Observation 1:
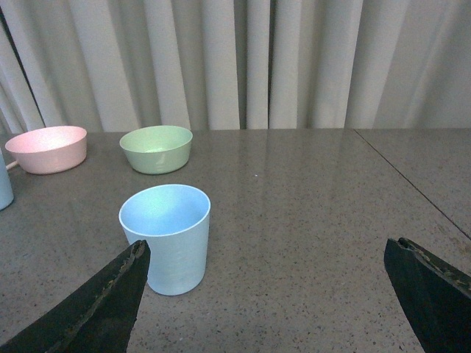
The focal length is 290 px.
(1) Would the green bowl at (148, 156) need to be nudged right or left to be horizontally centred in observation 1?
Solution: right
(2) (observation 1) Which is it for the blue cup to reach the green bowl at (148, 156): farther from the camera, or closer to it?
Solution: farther
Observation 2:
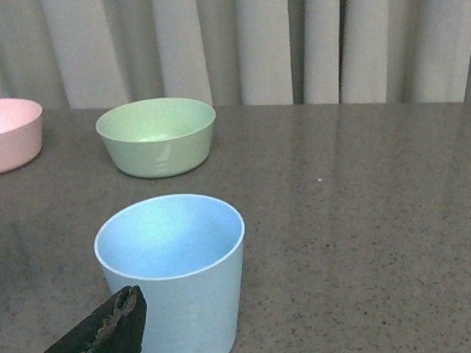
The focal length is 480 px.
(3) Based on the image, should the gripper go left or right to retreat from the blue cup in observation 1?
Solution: right
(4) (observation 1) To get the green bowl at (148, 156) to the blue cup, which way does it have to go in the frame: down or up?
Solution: down
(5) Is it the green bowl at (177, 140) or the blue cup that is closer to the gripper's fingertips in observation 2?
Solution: the blue cup
